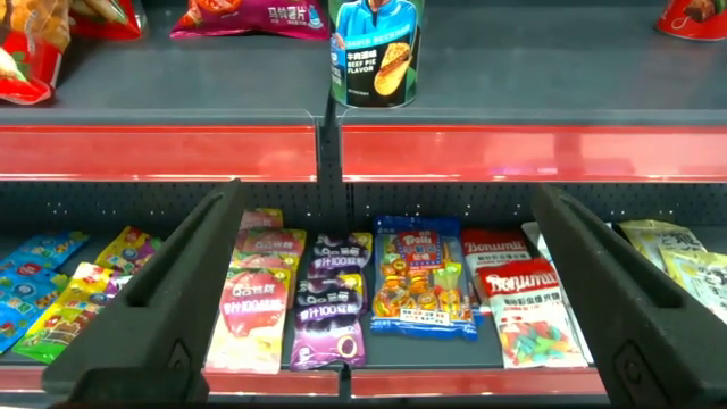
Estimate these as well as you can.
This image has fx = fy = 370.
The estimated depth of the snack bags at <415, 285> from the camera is 60.4 cm.
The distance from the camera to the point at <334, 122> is 26.8 cm.
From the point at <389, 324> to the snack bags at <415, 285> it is 8.0 cm.
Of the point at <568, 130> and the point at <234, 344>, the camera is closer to the point at <568, 130>.
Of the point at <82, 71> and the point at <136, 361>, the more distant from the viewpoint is the point at <82, 71>.
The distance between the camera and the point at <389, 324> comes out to 56.1 cm.
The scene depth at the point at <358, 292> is 61.6 cm.
